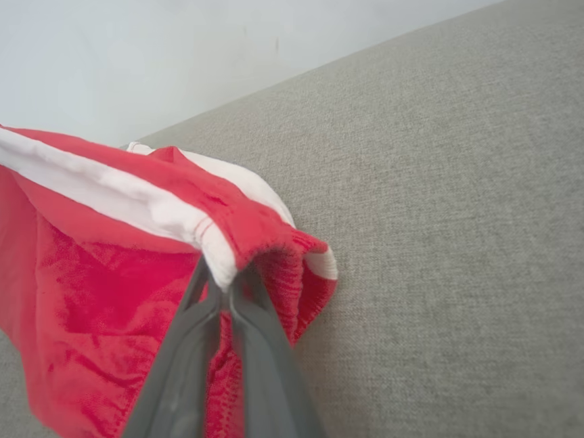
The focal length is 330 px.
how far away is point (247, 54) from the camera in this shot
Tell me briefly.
The camera depth at point (247, 54) is 517 mm.
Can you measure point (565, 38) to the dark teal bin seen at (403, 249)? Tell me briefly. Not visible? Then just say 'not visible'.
not visible
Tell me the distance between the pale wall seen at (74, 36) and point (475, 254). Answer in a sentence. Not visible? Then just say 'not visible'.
The direct distance between the pale wall seen at (74, 36) and point (475, 254) works out to 646 mm.
